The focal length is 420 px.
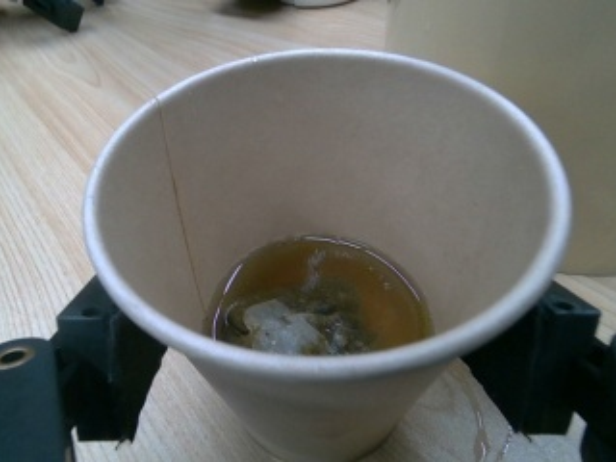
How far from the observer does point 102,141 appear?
214 millimetres

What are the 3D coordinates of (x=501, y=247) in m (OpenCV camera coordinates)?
(0.033, 0.003, 0.074)

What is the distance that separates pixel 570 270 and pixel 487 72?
0.247 feet

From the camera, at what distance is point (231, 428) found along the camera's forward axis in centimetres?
11.7

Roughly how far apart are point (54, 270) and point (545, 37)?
176mm

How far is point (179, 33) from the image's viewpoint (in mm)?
303

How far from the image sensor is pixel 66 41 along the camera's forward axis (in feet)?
1.00

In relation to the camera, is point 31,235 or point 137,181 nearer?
point 137,181

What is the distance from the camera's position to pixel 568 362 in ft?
0.23

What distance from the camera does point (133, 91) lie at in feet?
0.81

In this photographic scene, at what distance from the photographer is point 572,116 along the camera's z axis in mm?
110

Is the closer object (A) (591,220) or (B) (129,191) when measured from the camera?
(B) (129,191)

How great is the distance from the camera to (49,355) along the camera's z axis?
2.37 inches

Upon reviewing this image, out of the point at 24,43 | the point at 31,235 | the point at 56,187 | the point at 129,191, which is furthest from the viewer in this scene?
the point at 24,43

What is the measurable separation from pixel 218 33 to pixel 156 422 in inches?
10.55

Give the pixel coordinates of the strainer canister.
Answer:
[536, 116]

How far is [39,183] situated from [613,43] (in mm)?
220

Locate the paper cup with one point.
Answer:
(326, 239)

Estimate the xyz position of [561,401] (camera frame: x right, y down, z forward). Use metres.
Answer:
(0.043, 0.029, 0.074)
